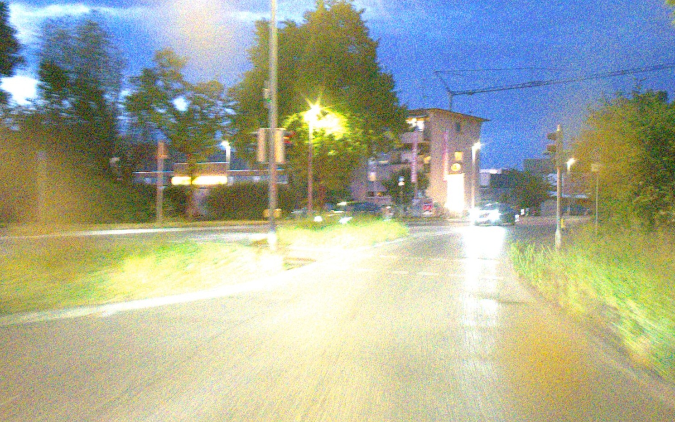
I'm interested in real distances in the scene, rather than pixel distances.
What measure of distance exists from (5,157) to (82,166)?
3.41 metres

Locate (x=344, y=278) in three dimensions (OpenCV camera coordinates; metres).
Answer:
(0.14, 1.21, 13.78)

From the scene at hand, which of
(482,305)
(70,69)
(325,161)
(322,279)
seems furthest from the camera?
(325,161)

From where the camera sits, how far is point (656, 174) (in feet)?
55.4

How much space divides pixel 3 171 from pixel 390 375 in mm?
31504

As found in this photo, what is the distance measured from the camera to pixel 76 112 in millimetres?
36465

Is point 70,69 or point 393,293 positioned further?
point 70,69

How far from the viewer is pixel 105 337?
7630 mm

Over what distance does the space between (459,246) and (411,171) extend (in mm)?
40847

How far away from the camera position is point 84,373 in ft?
19.9

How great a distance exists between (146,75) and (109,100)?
5280mm

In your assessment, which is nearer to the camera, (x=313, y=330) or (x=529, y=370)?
(x=529, y=370)

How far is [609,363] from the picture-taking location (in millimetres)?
7085

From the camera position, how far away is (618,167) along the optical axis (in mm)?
18825

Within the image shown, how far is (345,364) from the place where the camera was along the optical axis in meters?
6.77

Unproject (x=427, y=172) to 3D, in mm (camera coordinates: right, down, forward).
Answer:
(8724, -3613, 70568)

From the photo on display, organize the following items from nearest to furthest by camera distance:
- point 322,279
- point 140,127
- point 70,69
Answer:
point 322,279
point 70,69
point 140,127

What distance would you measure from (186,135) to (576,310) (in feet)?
84.9

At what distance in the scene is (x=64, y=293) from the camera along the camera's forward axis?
9.36 metres

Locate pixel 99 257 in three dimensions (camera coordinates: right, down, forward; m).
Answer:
(-3.82, 0.71, 11.88)

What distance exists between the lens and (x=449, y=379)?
6318mm

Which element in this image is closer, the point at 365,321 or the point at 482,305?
the point at 365,321

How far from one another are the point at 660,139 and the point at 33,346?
15.0 metres
